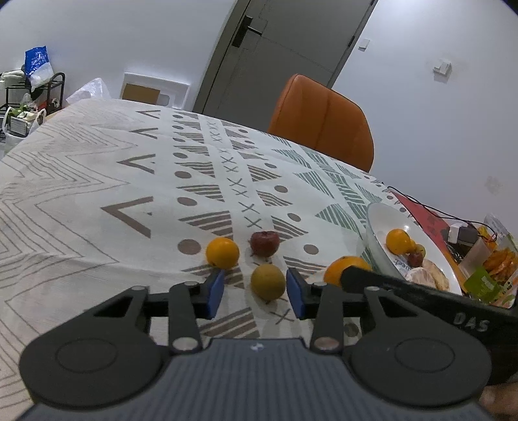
<question>i need the depth for the patterned tablecloth located at 97,168
Report lengths in m. Reply in plain English.</question>
<answer>0.197 m, roughly.</answer>
<question>For the dark red fruit located at 264,243 and the yellow-green fruit located at 268,282, whose distance to the camera is larger? Reply in plain English.</question>
<answer>The dark red fruit lies farther out.</answer>
<question>width of the dark red fruit located at 264,243? Report lengths in m. Reply in plain English.</question>
<answer>It's about 0.025 m across.</answer>
<question>Give me the direct distance from the patterned tablecloth located at 97,168 to the dark red fruit located at 264,243. Report lengths in m. Reply in plain English.</question>
<answer>approx 0.178 m</answer>
